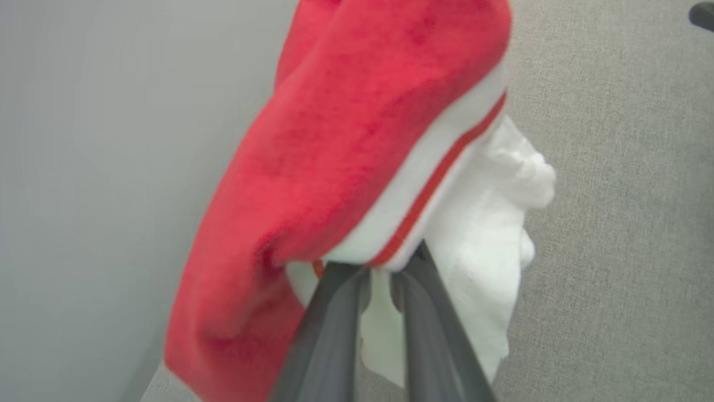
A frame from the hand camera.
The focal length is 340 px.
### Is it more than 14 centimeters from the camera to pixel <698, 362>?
Yes.

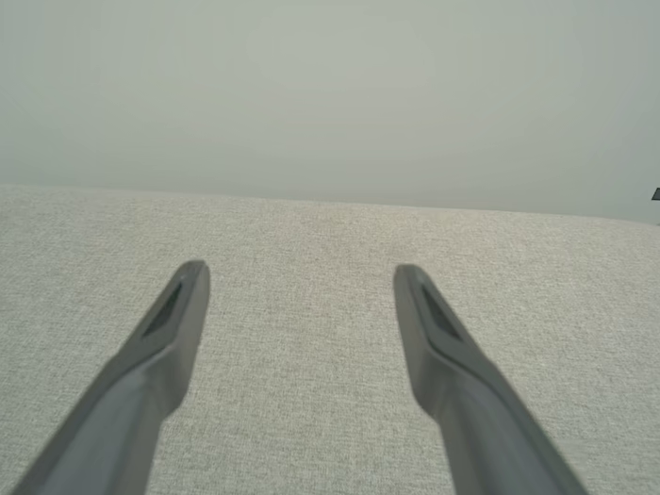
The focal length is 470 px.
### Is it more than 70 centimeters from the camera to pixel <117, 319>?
No.

